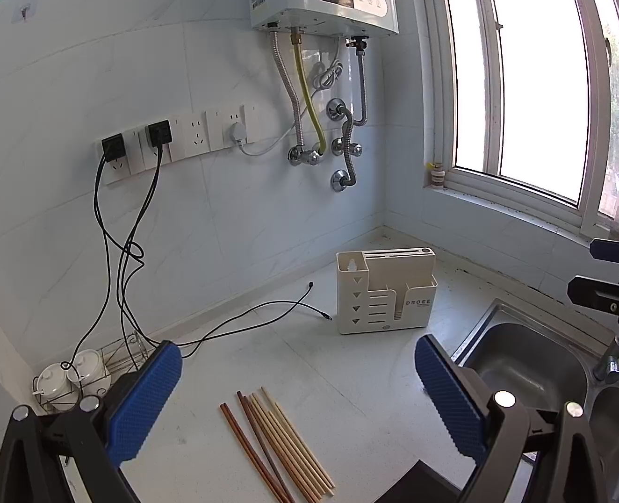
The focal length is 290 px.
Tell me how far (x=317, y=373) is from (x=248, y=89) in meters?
0.619

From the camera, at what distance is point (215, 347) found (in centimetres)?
61.6

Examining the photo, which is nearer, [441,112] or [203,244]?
[203,244]

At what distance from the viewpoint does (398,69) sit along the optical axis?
0.723m

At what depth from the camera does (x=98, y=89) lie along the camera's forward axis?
0.356 metres

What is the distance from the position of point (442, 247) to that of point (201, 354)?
0.768 m

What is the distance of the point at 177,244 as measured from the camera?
1.917ft

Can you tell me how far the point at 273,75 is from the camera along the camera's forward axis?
22.45 inches

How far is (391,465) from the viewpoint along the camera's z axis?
350mm

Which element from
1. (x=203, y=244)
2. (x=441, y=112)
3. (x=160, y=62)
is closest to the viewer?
(x=160, y=62)

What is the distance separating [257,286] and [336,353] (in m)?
0.298

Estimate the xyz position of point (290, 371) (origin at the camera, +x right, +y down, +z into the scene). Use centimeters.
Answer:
(-3.7, 24.3, 54.7)

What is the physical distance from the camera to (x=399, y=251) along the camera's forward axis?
23.52 inches

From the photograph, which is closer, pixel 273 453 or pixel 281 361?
pixel 273 453

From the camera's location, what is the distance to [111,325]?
1.739 feet

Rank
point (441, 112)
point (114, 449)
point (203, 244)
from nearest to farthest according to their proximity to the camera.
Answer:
1. point (114, 449)
2. point (203, 244)
3. point (441, 112)

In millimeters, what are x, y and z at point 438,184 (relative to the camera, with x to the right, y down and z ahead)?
(407, -213, 825)

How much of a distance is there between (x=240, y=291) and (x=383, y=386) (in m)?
0.434

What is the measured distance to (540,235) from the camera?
0.576 meters

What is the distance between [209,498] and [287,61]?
0.874 m

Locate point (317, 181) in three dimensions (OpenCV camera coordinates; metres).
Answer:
(0.023, -0.191, 0.769)

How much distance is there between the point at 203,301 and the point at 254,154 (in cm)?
37.6

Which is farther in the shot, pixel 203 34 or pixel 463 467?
pixel 203 34
